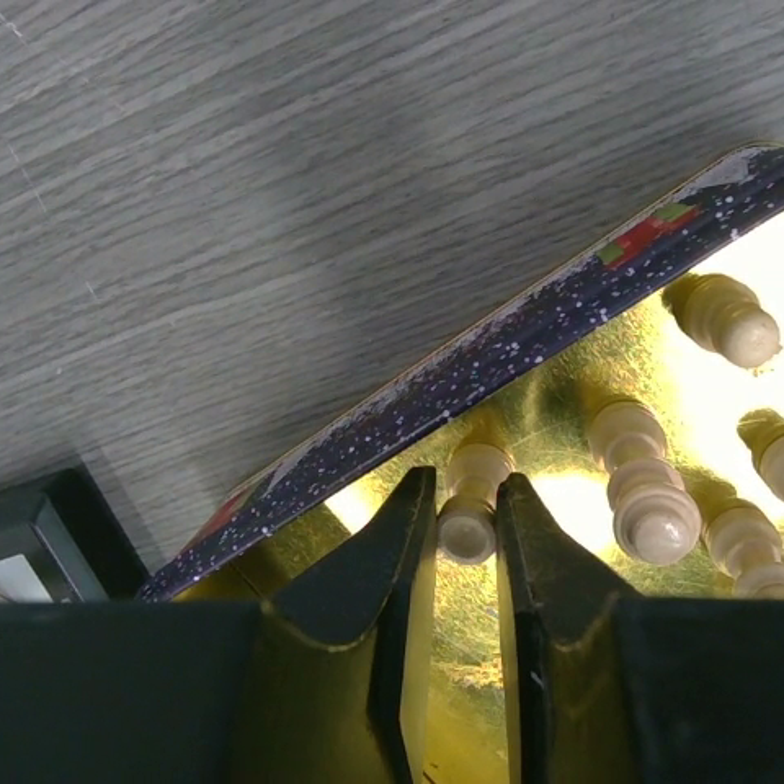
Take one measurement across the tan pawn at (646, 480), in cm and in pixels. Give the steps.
True span: about 1.4 cm
Opposite edges: (608, 498), (674, 468)
Apparent span = sqrt((674 - 608)^2 + (498 - 468)^2) = 72 px
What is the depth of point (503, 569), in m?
0.099
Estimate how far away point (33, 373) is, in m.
0.177
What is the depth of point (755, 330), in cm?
12.9
